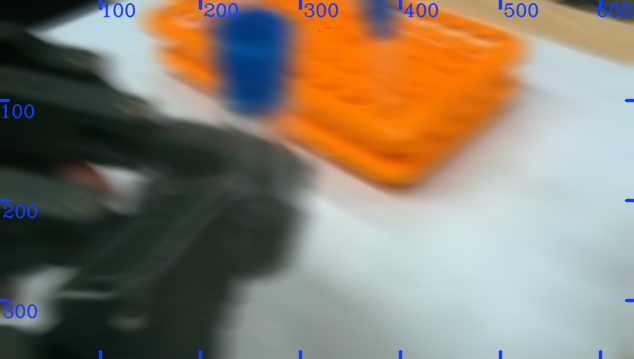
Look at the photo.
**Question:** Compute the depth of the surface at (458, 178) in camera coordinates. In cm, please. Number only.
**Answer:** 33.2

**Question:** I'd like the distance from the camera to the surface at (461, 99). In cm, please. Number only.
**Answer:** 31.7

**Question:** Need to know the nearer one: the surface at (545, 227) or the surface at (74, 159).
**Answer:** surface at (74, 159)

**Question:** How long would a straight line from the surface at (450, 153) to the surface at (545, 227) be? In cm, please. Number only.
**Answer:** 7.8

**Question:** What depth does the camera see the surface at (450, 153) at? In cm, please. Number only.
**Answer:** 34.9

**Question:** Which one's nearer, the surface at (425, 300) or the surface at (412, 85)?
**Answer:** surface at (425, 300)

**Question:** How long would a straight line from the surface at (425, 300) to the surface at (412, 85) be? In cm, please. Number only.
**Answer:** 12.1

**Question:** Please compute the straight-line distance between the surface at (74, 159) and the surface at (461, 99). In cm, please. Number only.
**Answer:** 21.1

